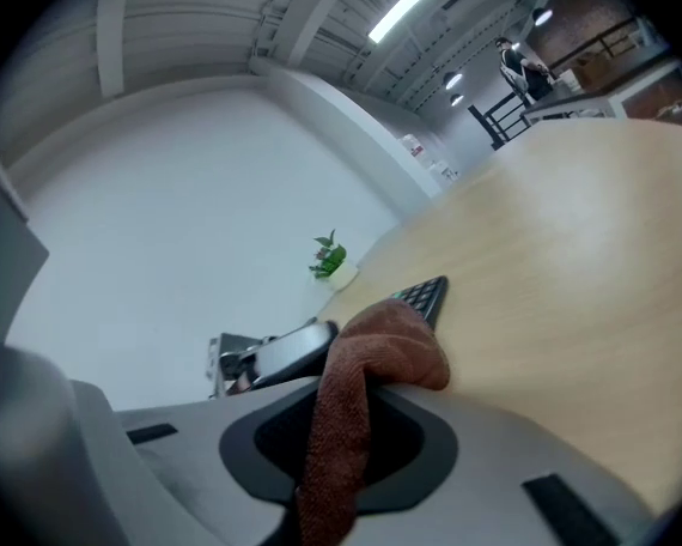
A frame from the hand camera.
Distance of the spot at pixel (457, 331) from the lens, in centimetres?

Its depth is about 14.6 cm.

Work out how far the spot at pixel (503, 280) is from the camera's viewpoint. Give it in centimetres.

14.4 cm from the camera.

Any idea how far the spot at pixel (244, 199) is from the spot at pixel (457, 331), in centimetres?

About 95.5 cm.

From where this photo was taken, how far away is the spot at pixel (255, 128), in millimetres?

Looks like 999 mm.

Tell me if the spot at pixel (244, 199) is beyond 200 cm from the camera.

no

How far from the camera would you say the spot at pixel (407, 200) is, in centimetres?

Its depth is about 136.2 cm.

